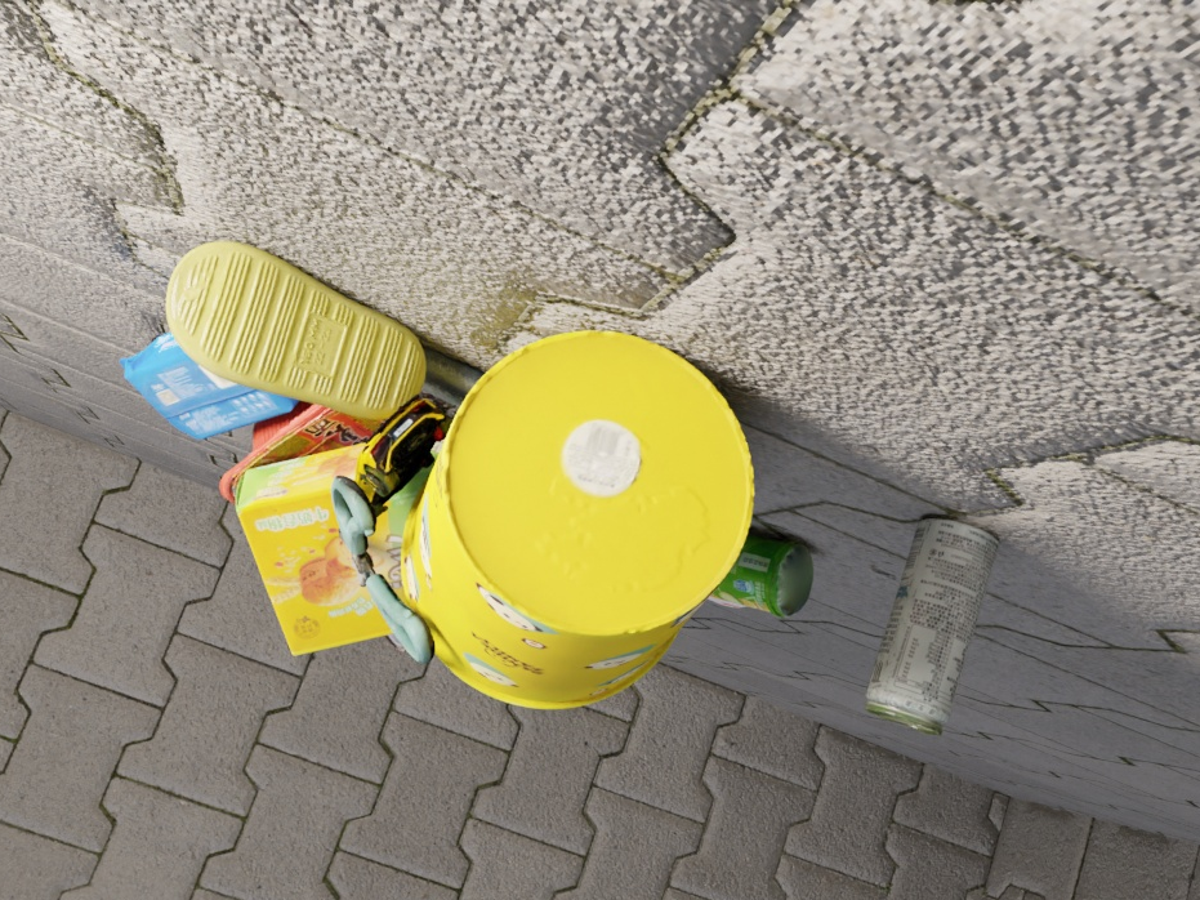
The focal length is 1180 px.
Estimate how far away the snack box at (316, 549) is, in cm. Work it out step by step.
Opposite edges: (329, 450), (328, 649)
Actual span ≈ 16.9 cm
Apparent span = sqrt((329 - 328)^2 + (649 - 450)^2) = 199 px
Depth = focal length * actual span / apparent span = 1180 * 16.9 / 199 = 100.2 cm
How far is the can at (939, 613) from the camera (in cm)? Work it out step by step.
Opposite edges: (962, 522), (901, 723)
Actual span ≈ 15.0 cm
Apparent span = sqrt((962 - 901)^2 + (723 - 522)^2) = 210 px
Depth = focal length * actual span / apparent span = 1180 * 15.0 / 210 = 84.3 cm
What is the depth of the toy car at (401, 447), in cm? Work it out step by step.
Opposite edges: (359, 488), (445, 407)
Actual span ≈ 8.6 cm
Apparent span = sqrt((445 - 359)^2 + (488 - 407)^2) = 118 px
Depth = focal length * actual span / apparent span = 1180 * 8.6 / 118 = 86.0 cm
